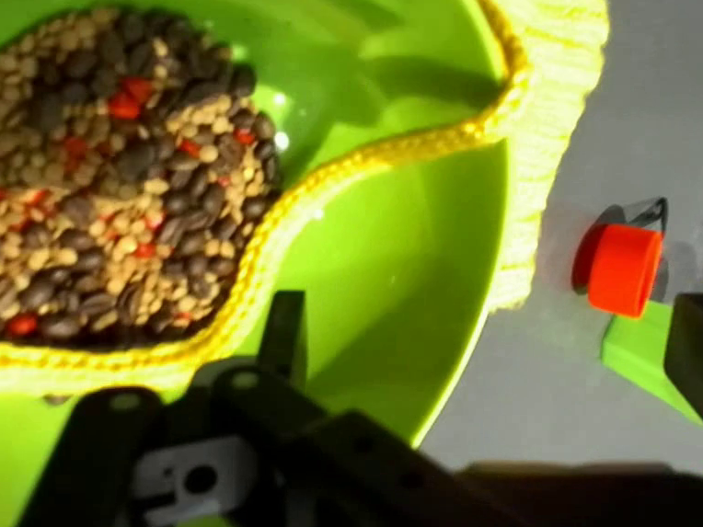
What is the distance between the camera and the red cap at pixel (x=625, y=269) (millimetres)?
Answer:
441 millimetres from the camera.
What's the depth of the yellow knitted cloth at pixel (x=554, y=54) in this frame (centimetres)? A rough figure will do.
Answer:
Somewhere near 29 centimetres.
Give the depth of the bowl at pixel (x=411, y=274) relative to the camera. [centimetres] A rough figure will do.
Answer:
24 centimetres from the camera.
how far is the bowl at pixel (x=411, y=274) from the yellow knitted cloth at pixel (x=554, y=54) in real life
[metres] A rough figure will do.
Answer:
Close to 0.13 metres.
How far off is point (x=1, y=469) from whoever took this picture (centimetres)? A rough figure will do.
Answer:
Its depth is about 19 centimetres.
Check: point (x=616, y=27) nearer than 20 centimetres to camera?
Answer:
no
